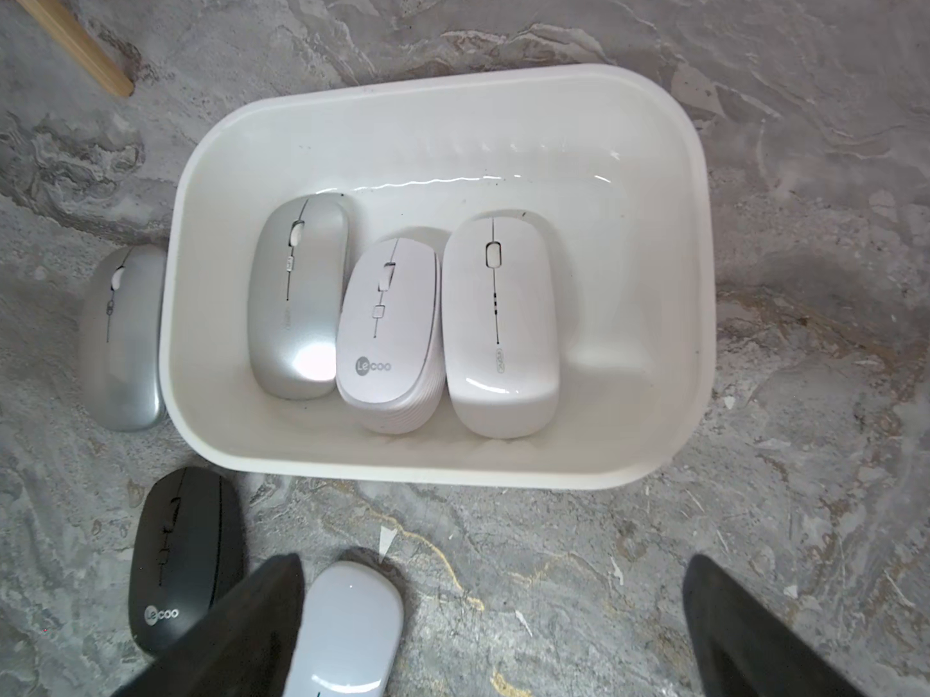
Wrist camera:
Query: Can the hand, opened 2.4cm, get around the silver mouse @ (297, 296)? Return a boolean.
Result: false
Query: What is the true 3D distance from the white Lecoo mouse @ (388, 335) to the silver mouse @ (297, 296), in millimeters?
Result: about 65mm
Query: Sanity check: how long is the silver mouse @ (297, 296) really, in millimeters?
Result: about 111mm
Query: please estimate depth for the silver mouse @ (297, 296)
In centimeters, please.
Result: about 24.4cm
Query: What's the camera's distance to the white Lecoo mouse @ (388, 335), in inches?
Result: about 8.7in
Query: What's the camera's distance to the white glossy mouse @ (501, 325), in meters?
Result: about 0.215m
